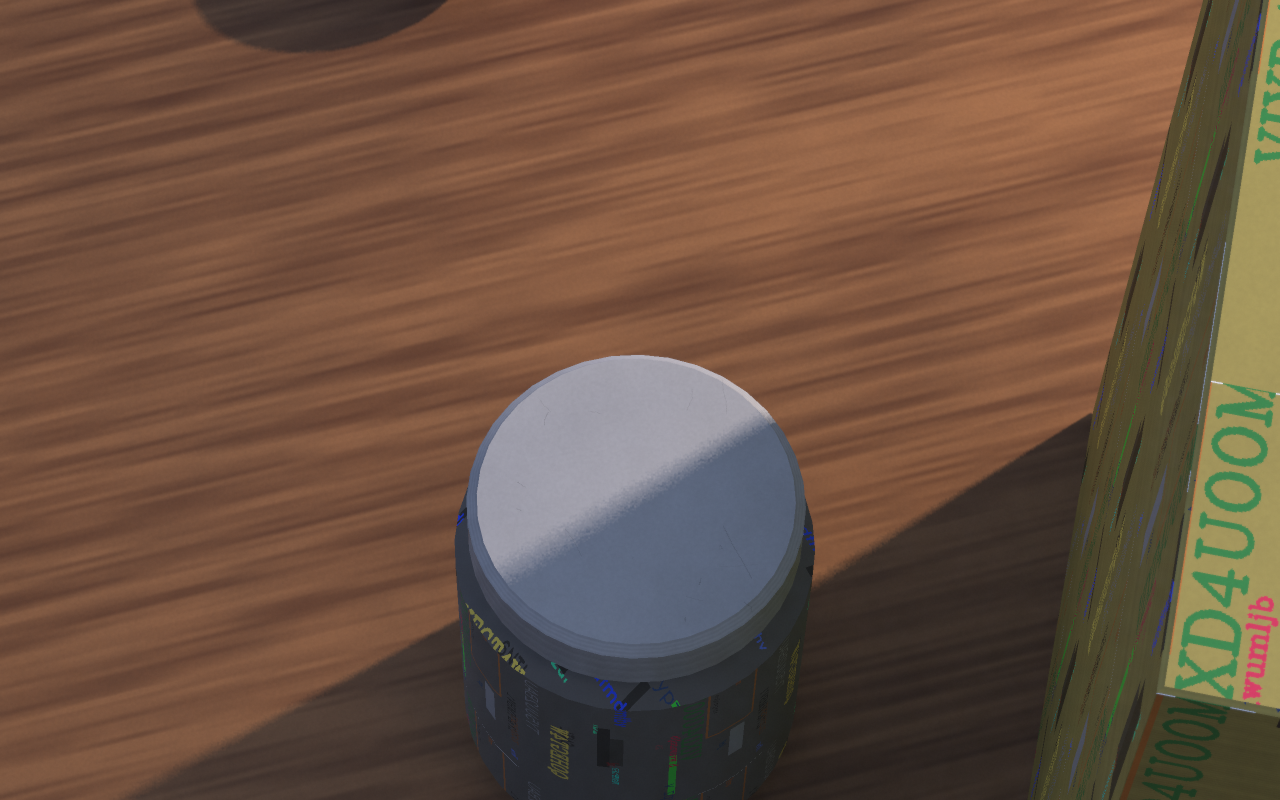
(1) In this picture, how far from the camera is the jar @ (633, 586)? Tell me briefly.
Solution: It's roughly 66.5 centimetres from the lens.
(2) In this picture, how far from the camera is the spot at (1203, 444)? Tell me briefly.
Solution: It's roughly 45.5 centimetres from the lens.
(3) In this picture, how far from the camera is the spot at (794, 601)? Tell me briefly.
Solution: It's roughly 68.4 centimetres from the lens.
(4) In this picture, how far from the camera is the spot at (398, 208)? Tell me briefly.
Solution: It's roughly 81.4 centimetres from the lens.
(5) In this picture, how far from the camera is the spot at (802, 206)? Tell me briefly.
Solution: It's roughly 81.6 centimetres from the lens.
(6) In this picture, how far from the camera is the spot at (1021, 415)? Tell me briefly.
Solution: It's roughly 79.1 centimetres from the lens.
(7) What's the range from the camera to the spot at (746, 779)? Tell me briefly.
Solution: About 72.9 centimetres from the camera.
